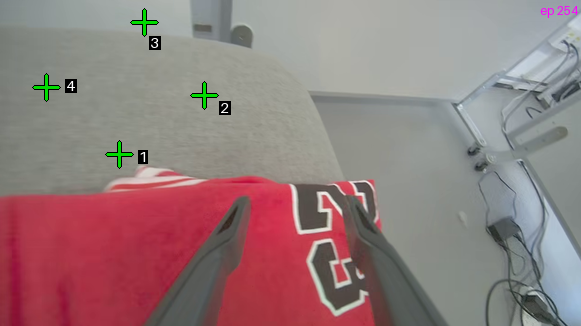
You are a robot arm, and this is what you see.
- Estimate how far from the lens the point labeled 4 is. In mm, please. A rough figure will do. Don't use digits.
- one hundred eighty-two millimetres
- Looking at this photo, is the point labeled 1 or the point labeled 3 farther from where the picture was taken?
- the point labeled 3
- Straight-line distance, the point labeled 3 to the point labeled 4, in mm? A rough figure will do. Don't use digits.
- two hundred thirty-three millimetres
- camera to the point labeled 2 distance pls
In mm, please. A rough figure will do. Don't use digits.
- two hundred twenty-eight millimetres
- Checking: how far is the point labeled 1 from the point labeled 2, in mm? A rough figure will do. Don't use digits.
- ninety-six millimetres
